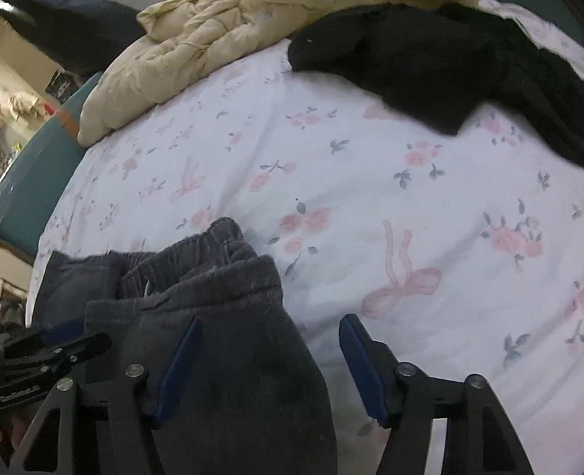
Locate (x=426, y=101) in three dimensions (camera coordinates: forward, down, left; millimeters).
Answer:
(192, -125, -125)

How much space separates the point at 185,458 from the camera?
4.16 inches

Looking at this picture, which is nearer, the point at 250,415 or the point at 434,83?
the point at 250,415

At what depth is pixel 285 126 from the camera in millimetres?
261

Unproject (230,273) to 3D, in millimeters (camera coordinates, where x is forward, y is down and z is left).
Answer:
(154, 22, 37)

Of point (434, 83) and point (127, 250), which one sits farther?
point (127, 250)

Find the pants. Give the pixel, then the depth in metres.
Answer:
[239,373], 0.127 metres

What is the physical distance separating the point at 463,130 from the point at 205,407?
11.34 inches

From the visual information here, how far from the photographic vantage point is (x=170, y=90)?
50.0 centimetres

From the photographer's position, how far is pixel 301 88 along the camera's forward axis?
0.949 feet

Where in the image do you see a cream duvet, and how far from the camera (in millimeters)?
(218, 36), 462 millimeters

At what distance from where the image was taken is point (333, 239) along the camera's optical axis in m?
0.18

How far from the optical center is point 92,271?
0.772ft

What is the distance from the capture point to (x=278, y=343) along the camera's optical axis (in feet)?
0.43

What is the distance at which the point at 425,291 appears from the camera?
136 mm

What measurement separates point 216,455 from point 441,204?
0.703 feet

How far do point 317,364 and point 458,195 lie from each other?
0.15m

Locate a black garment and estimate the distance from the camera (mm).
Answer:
(428,57), 182 mm

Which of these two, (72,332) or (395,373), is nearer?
(395,373)

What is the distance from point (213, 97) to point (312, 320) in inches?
15.84
